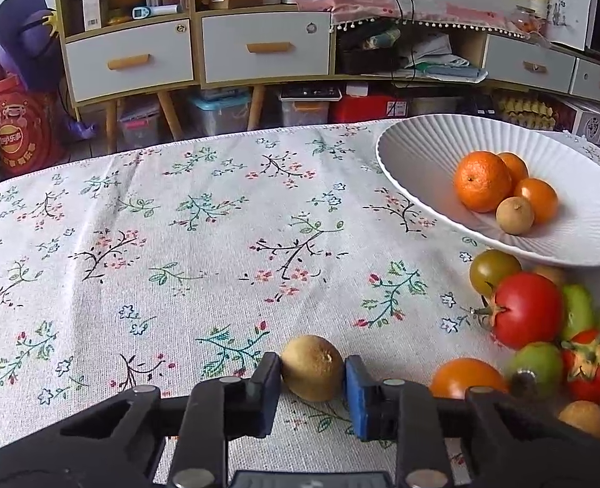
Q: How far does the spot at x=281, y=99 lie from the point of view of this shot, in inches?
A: I'd say 45.2 in.
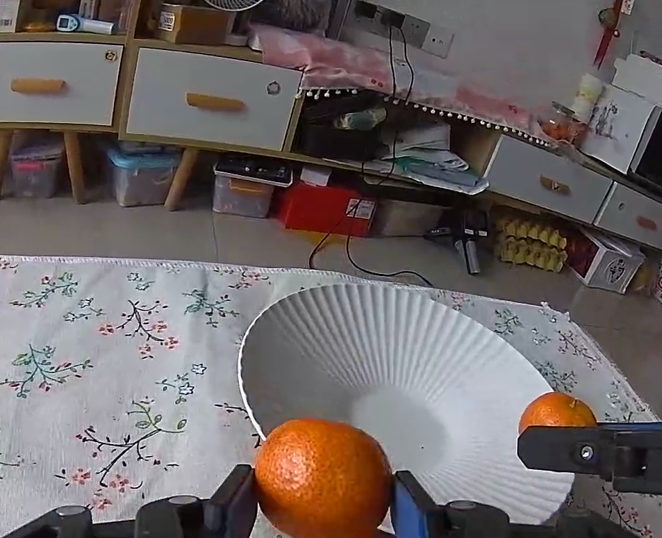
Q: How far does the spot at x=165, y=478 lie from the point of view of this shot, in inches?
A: I'd say 9.1 in.
